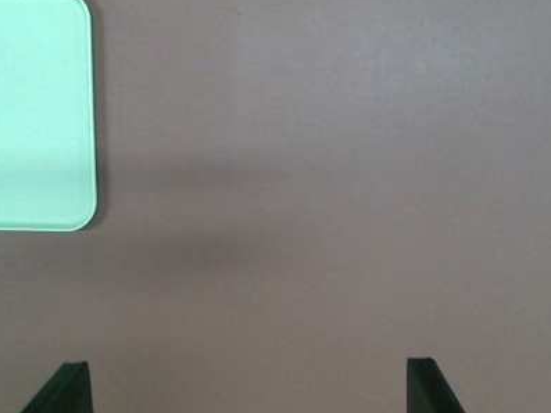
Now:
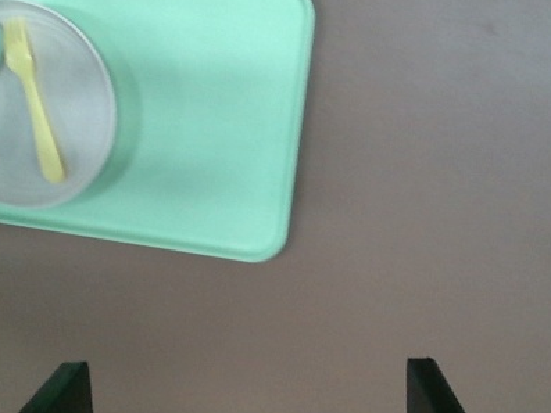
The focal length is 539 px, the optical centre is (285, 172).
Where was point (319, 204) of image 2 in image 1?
[123, 174]
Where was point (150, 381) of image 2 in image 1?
[1, 360]
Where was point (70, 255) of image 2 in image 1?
out of view
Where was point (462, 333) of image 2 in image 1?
[263, 272]
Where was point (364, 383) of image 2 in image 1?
[188, 331]
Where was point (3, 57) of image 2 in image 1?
out of view
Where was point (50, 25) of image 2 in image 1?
out of view
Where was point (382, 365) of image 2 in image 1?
[200, 312]
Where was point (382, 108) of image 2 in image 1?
[160, 85]
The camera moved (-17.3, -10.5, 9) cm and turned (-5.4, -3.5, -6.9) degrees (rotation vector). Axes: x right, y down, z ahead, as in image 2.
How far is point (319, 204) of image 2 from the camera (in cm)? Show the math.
In image 1: (123, 174)
Lens distortion: small
With the camera's turn undone = (123, 174) rotated by (5.4, 3.5, 6.9) degrees = (161, 106)
Disparity in x = 161 - 319 = -158 px
Pixels from centre = 161 - 285 = -124 px
Depth = (focal length × move right - pixels from centre × move ahead) / disparity = (539 × (-17.3) - (-124) × 9) / (-158) = (-9324.7 - (-1116)) / (-158) = -8208.7 / (-158) = 52.0 cm
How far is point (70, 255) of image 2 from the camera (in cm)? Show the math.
In image 1: out of view, so can't triangulate
Estimated depth ≈ 55.9 cm
